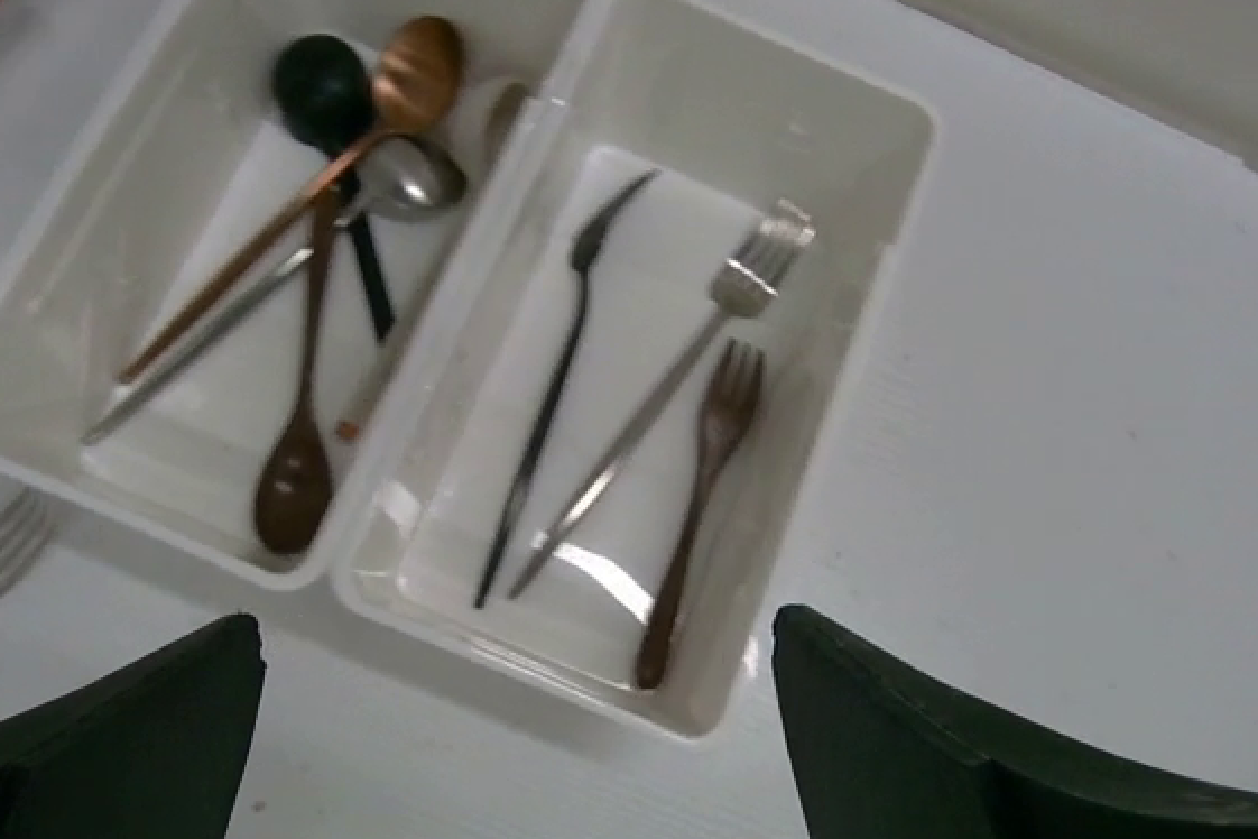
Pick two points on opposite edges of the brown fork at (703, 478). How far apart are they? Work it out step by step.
Real size ≈ 16.1 cm
Opposite edges: (634, 679), (750, 346)
Apparent size = √((750 - 634)² + (679 - 346)²) = 353 px
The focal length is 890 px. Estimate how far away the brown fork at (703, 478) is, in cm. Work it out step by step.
Distance = focal length · real size / apparent size = 890 · 16.1 / 353 = 40.6 cm
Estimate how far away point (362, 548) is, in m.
0.29
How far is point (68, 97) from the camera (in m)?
0.41
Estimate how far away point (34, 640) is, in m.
0.36
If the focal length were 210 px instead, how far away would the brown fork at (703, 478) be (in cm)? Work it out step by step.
Distance = focal length · real size / apparent size = 210 · 16.1 / 353 = 9.6 cm
